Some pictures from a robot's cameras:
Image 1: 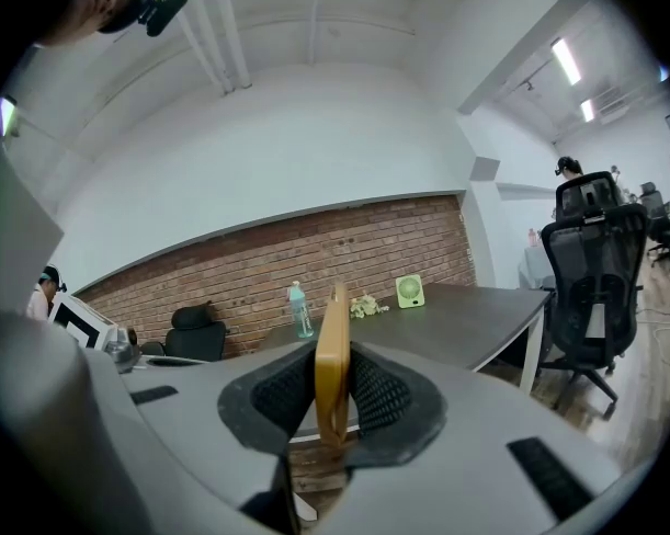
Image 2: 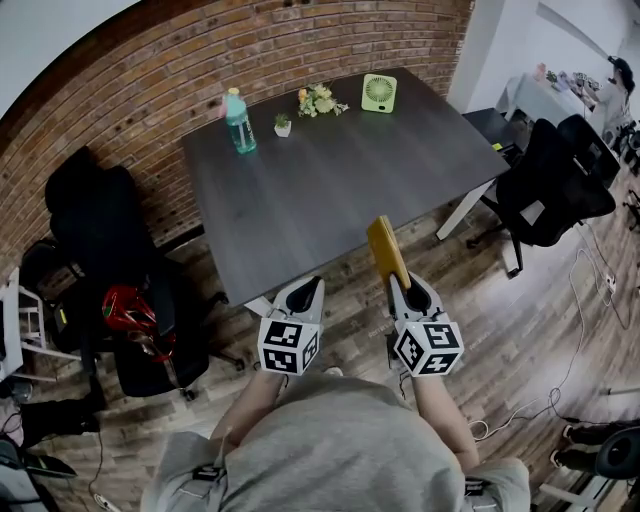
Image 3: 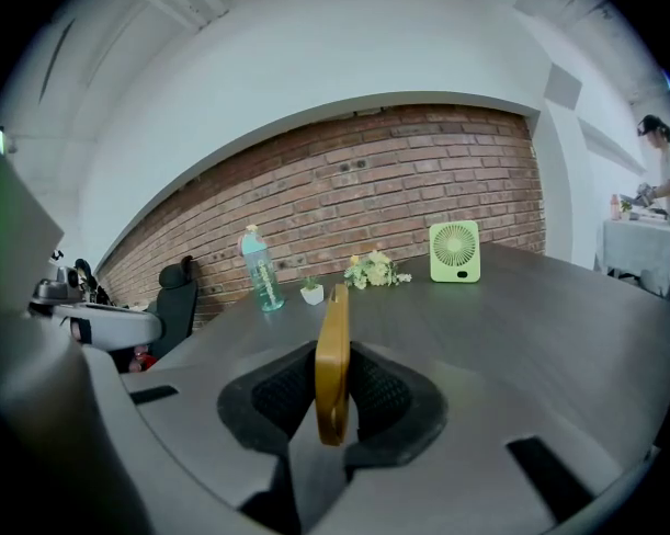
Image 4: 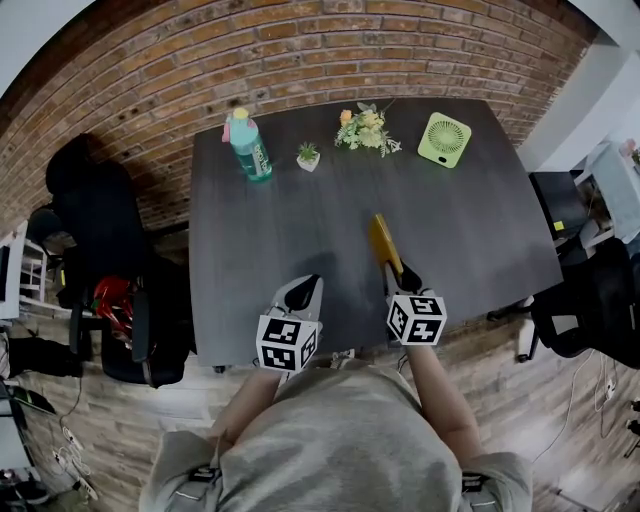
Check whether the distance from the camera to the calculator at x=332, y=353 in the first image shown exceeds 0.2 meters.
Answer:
No
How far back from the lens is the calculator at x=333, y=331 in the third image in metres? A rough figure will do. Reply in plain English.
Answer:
The range from the camera to the calculator at x=333, y=331 in the third image is 0.10 meters.
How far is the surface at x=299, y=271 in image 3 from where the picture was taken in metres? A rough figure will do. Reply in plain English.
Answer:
The range from the camera to the surface at x=299, y=271 in image 3 is 0.78 meters.
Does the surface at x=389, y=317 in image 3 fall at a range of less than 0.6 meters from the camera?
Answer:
Yes
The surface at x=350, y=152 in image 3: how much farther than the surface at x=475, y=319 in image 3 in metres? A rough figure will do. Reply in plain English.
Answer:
How much farther the surface at x=350, y=152 in image 3 is than the surface at x=475, y=319 in image 3 from the camera: 0.38 meters.
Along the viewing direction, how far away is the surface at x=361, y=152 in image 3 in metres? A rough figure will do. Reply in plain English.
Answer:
Relative to the camera, the surface at x=361, y=152 in image 3 sits at a depth of 0.61 meters.
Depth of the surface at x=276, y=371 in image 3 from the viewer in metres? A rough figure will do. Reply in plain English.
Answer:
The distance between the lens and the surface at x=276, y=371 in image 3 is 0.07 meters.
